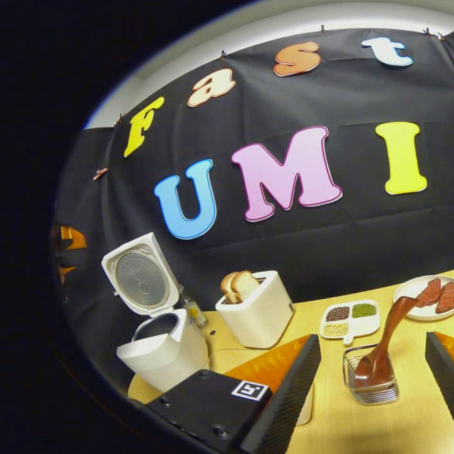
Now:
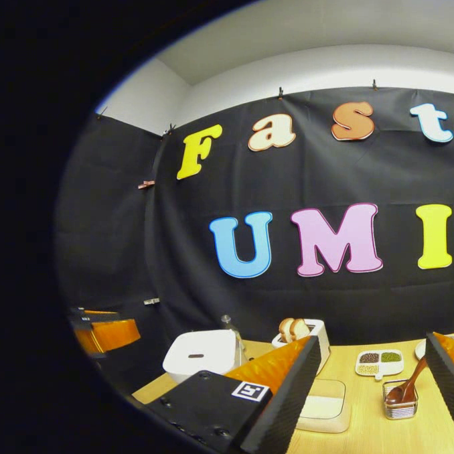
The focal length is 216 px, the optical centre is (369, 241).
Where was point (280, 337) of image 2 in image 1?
[225, 299]
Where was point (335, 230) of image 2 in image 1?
[281, 161]
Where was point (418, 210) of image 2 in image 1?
[378, 129]
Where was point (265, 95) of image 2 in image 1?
[208, 61]
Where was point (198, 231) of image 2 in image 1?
[145, 200]
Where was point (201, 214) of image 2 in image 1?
[146, 182]
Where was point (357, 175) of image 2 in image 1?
[304, 103]
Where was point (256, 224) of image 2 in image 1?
[197, 175]
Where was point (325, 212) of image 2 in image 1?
[268, 144]
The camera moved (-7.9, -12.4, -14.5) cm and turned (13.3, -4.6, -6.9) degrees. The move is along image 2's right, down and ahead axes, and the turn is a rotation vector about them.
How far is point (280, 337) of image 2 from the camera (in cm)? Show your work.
In image 1: (225, 299)
Lens distortion: too large to triangulate
Estimated depth ≈ 57.5 cm
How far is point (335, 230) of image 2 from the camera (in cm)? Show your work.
In image 1: (281, 161)
Lens distortion: too large to triangulate
Estimated depth ≈ 87.3 cm
